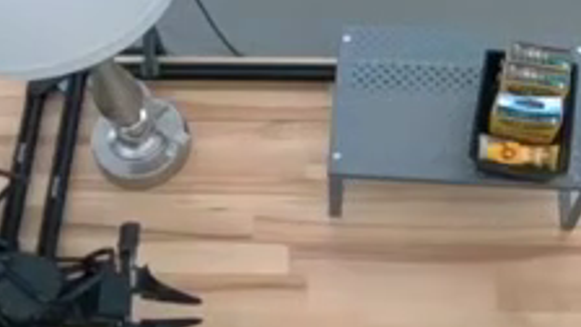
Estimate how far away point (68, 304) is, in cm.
86.1
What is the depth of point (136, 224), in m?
0.90
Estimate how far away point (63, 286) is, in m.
0.87
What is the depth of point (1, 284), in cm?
78.1
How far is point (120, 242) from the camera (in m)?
0.90
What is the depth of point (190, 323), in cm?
91.3
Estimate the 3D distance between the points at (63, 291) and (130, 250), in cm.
8.0
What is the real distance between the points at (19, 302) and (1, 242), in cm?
10.4
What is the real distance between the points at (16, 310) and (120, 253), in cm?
14.1
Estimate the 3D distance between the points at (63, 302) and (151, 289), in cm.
9.1
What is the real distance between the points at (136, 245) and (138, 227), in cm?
2.0
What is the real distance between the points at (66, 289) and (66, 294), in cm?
0.6
